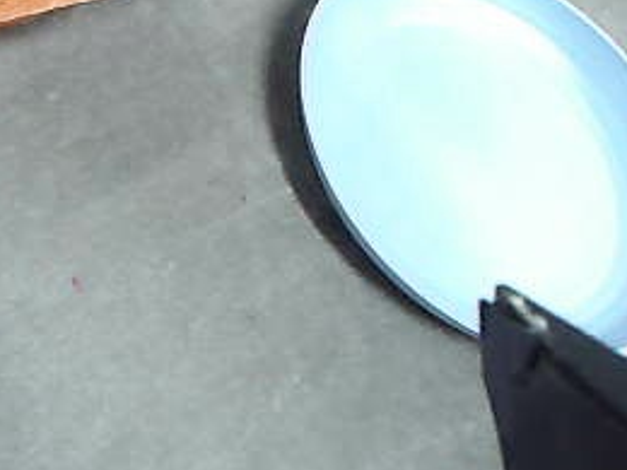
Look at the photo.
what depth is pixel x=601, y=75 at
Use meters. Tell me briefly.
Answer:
Relative to the camera, pixel x=601, y=75 sits at a depth of 0.540 m.
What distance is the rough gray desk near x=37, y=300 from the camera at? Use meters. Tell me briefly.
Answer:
The rough gray desk near x=37, y=300 lies at roughly 0.364 m from the camera.
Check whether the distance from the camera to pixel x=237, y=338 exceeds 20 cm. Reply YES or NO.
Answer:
YES.
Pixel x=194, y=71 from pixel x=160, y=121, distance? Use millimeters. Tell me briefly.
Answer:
distance from pixel x=194, y=71 to pixel x=160, y=121 is roughly 31 mm
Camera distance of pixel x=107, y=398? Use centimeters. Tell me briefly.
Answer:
The z-distance from the camera to pixel x=107, y=398 is 36.2 cm.
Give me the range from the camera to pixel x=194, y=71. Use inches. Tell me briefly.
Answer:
Pixel x=194, y=71 lies at roughly 17.2 in from the camera.
